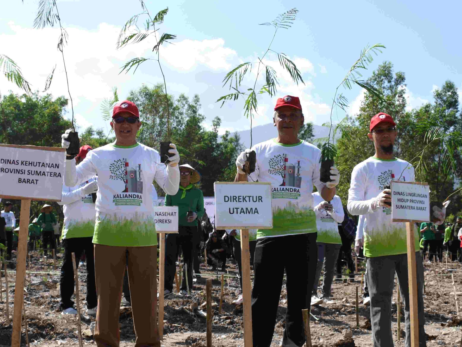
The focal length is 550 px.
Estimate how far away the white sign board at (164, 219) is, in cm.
578.1
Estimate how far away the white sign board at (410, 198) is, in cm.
394.5
